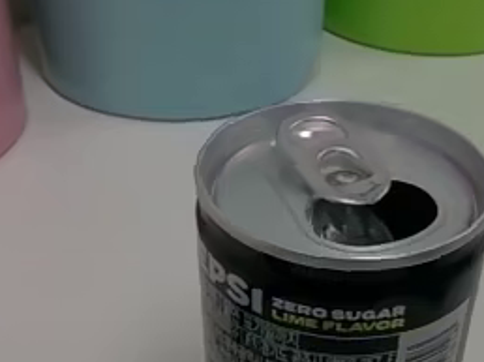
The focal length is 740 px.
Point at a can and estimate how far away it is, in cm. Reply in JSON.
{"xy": [340, 282], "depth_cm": 10.9}
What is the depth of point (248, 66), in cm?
35.2
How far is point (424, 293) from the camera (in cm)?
11.4
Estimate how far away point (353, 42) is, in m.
0.449
